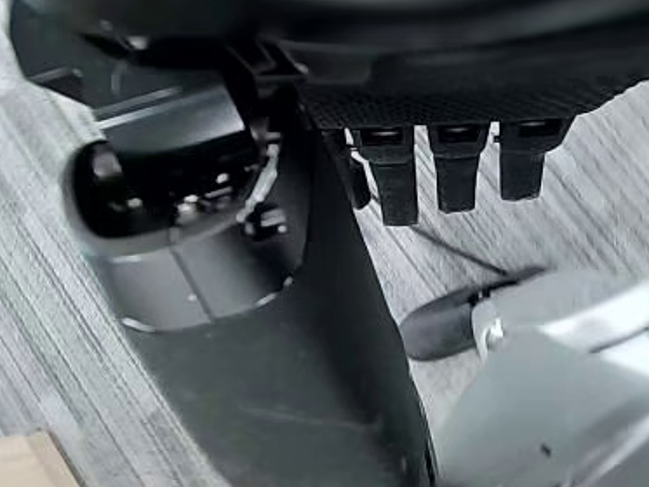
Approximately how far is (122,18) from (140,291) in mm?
32

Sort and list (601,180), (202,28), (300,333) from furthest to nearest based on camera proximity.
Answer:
(601,180)
(300,333)
(202,28)

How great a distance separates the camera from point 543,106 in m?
0.07

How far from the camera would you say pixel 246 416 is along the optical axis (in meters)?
0.09

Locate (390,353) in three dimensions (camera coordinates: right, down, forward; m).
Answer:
(0.012, 0.021, 0.096)

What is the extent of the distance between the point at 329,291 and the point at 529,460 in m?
0.14

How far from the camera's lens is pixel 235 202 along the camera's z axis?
0.219 feet

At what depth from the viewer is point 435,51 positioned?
5.7cm

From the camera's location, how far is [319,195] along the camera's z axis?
72 mm

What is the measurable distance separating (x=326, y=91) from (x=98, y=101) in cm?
2.7

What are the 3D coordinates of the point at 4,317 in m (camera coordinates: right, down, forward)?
(-0.400, 0.095, 0.734)

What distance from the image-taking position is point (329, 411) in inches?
3.62

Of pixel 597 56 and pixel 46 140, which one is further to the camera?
pixel 46 140

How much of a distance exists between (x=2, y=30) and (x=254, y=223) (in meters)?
0.84

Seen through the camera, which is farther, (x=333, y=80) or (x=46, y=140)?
(x=46, y=140)

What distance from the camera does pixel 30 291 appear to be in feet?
2.39

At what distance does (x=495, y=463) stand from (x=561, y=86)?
0.17m

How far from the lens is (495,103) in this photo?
0.07 meters

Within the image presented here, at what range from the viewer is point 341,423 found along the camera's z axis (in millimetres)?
95

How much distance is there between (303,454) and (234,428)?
1.6 centimetres

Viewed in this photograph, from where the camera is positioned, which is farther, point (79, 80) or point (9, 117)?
point (9, 117)

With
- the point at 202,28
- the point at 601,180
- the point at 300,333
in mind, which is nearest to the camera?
the point at 202,28

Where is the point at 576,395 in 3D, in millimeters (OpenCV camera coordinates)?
(101, 61, 197)
